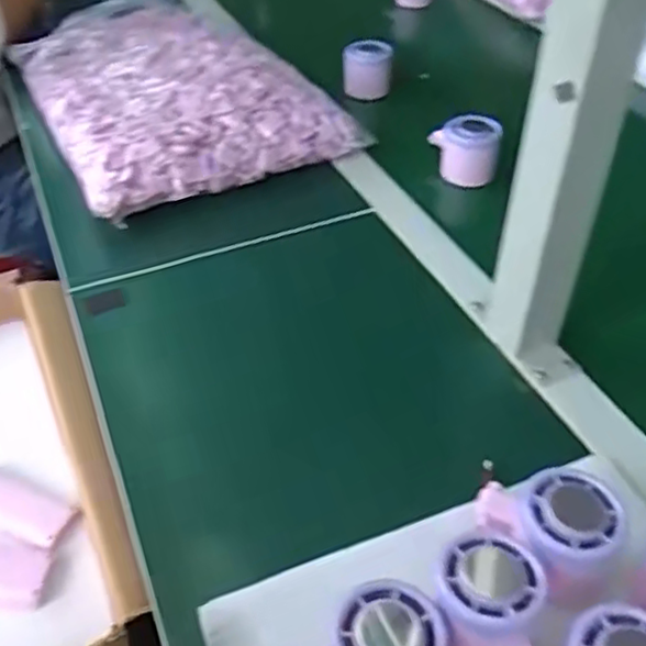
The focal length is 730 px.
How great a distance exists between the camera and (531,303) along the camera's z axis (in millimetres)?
529

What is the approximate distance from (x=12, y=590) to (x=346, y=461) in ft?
1.05

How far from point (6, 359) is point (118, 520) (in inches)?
8.18

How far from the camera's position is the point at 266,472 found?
71.6cm

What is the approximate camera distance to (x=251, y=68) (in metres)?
0.78

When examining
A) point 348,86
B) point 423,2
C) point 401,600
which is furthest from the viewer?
point 423,2

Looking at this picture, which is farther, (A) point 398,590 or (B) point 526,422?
(B) point 526,422

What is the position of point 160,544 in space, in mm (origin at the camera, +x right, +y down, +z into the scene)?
(-154, 210, 698)

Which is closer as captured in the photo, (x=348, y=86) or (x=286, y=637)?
(x=286, y=637)

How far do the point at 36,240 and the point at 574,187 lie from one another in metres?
0.94

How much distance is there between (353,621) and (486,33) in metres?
1.08

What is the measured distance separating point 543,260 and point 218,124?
37.2 cm

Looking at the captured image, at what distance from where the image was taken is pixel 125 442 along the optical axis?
0.67 m

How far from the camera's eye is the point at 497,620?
35.0 centimetres

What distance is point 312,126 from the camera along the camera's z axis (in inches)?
28.97

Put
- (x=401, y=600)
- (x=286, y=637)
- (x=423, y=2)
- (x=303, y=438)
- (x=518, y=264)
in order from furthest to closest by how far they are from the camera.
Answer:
(x=423, y=2) > (x=303, y=438) > (x=518, y=264) > (x=286, y=637) > (x=401, y=600)

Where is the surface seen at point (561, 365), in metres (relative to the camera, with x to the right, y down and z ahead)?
(0.183, 0.032, 0.562)

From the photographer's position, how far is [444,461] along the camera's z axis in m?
0.74

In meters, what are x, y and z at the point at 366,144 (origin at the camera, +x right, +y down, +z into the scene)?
(0.046, -0.189, 0.760)

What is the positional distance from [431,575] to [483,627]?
3.5 cm

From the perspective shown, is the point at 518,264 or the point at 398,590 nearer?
the point at 398,590

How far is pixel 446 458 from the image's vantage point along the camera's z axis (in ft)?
2.44

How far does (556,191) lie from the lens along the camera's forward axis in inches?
18.17
